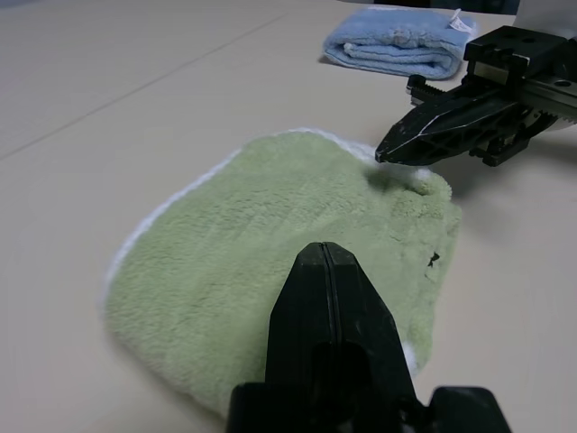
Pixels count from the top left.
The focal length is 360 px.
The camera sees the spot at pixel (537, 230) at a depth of 23.5 cm.
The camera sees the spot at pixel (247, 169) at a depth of 20.2 cm.
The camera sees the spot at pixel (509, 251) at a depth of 22.4 cm.
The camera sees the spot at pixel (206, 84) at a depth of 43.4 cm.
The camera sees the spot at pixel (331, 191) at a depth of 18.7 cm.
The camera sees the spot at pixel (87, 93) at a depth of 43.3 cm.
